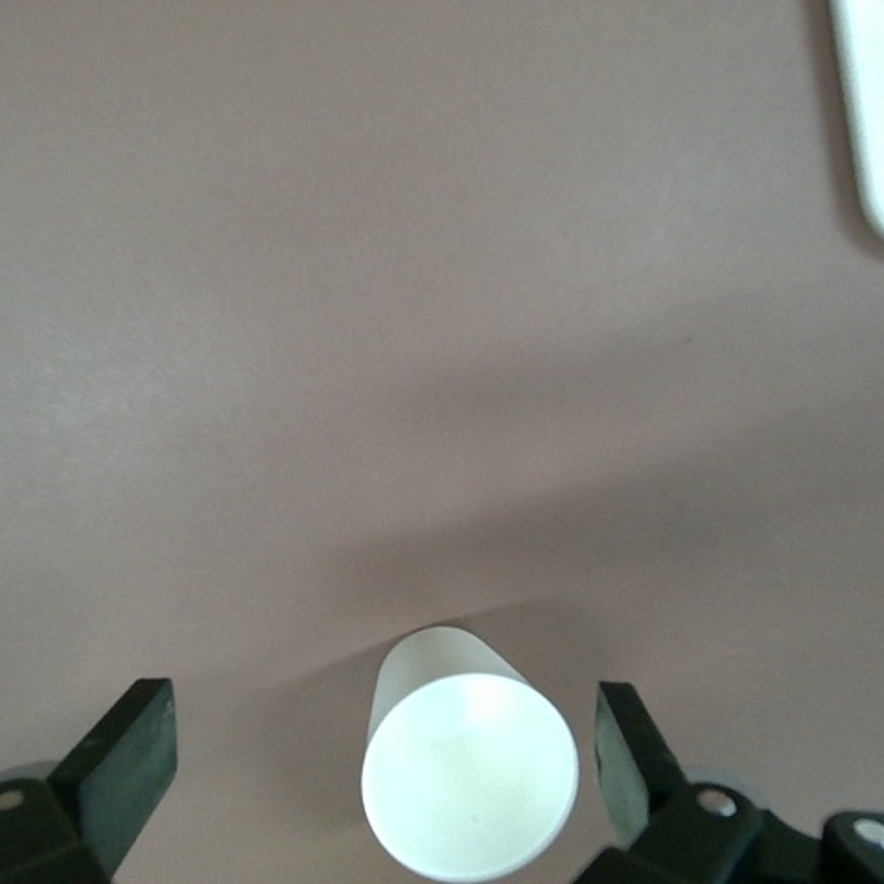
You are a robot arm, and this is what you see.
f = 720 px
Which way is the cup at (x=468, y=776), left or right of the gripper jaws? right
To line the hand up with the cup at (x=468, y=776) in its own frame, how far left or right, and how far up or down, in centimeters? right: 2.4; down: 6.2
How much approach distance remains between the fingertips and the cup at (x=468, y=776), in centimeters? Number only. 8.4
